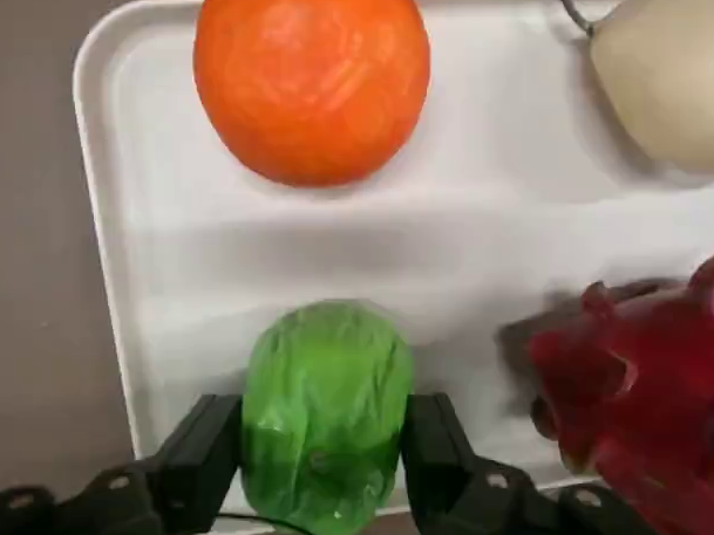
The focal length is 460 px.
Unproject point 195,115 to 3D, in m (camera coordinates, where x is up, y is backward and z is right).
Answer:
(0.060, -0.178, -0.064)

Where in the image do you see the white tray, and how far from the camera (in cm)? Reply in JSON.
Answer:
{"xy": [504, 217], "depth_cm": 19.9}

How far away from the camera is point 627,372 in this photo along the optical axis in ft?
0.484

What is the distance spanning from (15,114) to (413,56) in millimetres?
154

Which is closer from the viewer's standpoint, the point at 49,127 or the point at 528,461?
the point at 49,127

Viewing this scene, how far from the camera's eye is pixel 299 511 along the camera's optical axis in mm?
127

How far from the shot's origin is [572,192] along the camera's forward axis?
7.92 inches

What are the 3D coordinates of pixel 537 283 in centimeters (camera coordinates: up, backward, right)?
(-0.7, -20.5, 8.2)

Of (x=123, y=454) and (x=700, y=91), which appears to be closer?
(x=700, y=91)

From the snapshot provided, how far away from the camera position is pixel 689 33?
0.149m

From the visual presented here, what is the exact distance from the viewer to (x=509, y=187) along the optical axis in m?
0.197

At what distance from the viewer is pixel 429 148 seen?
191 mm

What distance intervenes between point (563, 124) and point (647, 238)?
0.067 meters

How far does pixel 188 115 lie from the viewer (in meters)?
0.178

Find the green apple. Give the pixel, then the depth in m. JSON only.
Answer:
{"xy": [324, 416], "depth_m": 0.123}

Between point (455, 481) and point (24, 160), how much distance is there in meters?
0.192

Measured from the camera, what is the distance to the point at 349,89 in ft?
0.388

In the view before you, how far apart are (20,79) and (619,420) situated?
248mm

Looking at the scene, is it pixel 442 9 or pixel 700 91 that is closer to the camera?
pixel 700 91

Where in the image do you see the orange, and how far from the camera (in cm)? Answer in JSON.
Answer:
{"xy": [310, 76], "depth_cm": 11.6}
